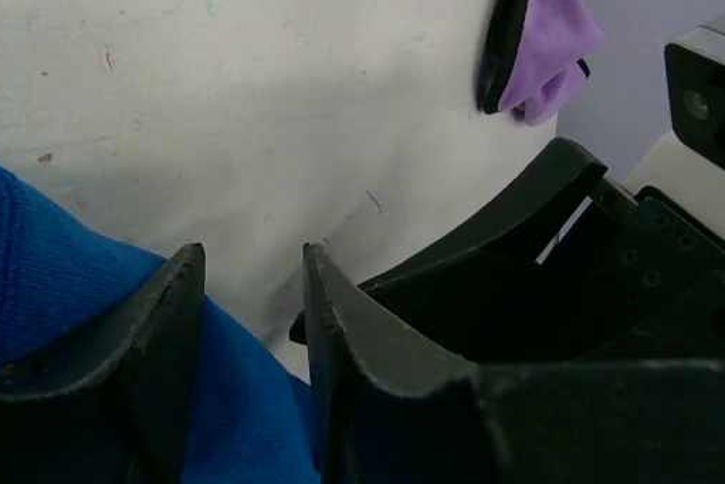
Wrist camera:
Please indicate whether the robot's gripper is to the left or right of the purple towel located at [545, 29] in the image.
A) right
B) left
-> B)
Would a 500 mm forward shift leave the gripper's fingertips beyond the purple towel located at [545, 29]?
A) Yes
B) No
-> A)
